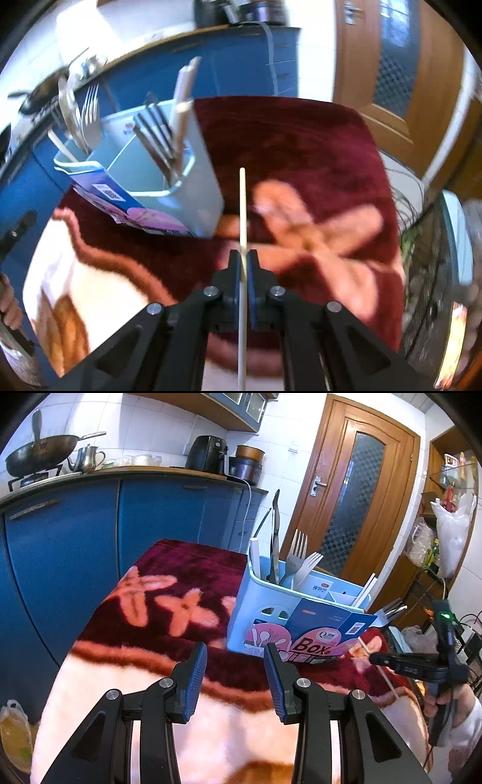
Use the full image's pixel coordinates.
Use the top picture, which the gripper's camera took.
Query: Tell me the distance from the viewpoint to pixel <234, 274>. Reply in plain English.
Result: Looking through the camera, pixel <234, 274> is about 92 millimetres away.
Query: Which object, pixel <348, 177> or pixel <255, 293>, has more distance to the camera? Reply in plain English.
Result: Between pixel <348, 177> and pixel <255, 293>, the greater distance from the camera belongs to pixel <348, 177>.
Query: What depth would a depth sensor at the camera report for pixel <198, 124>? Reply in plain English.
Result: Pixel <198, 124> is at a depth of 301 millimetres.
Query: Give an estimate of the distance between pixel <198, 124> and pixel <348, 177>. Reply in plain English.
Result: The vector from pixel <198, 124> to pixel <348, 177> has a length of 258 millimetres.
Query: Estimate, in the real 3D scene, the distance from pixel <183, 246> to pixel <290, 65>. Reply in plain English.
Result: Pixel <183, 246> and pixel <290, 65> are 1382 millimetres apart.
